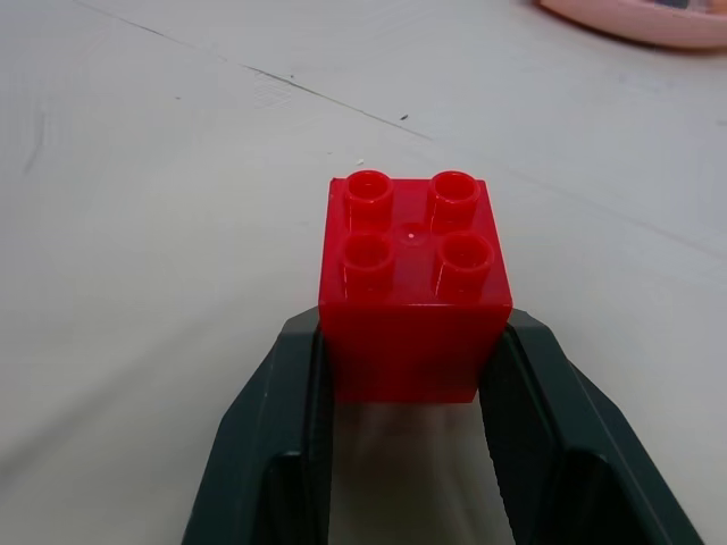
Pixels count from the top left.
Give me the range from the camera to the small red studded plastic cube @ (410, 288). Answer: 7.2 centimeters.
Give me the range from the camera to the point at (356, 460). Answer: 9.0 centimeters.
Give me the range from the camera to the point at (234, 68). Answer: 20.4 centimeters.
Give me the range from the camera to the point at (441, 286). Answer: 7.1 centimeters.
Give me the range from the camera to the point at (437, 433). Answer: 9.4 centimeters.
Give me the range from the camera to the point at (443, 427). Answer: 9.5 centimeters.
